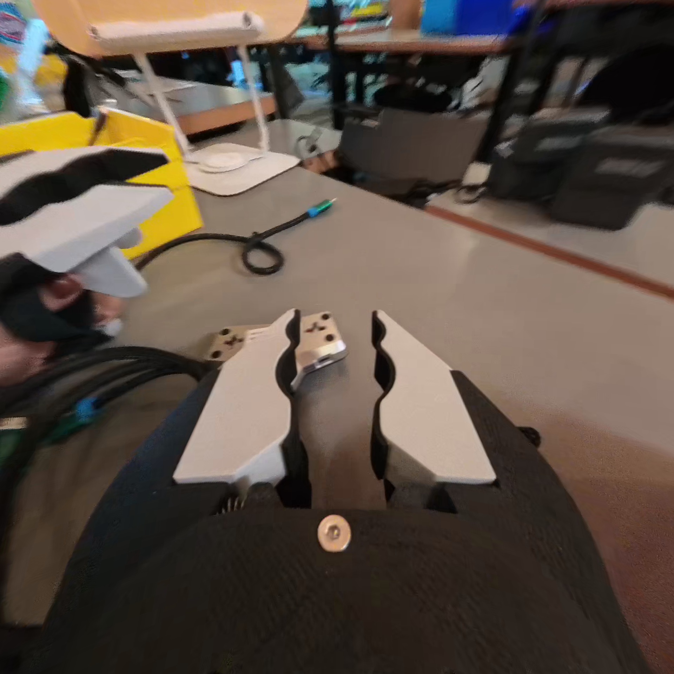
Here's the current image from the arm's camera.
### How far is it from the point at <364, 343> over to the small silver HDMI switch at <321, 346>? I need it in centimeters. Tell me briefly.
roughly 4.3 cm

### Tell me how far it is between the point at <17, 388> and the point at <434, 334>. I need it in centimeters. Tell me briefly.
Approximately 26.4 cm.

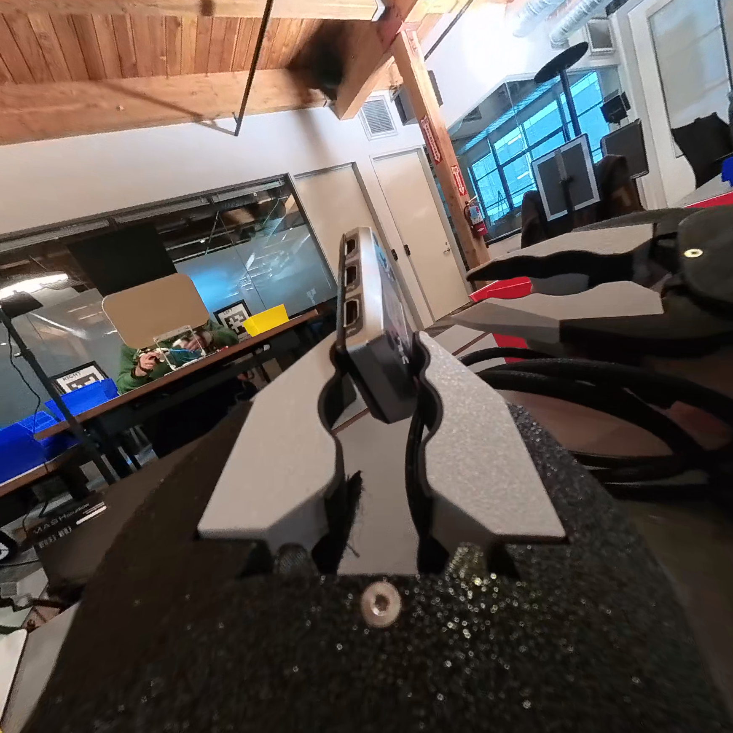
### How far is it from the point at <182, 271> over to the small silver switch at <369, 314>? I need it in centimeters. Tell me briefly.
roughly 403.9 cm

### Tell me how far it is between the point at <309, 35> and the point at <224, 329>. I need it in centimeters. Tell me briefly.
Approximately 353.0 cm.

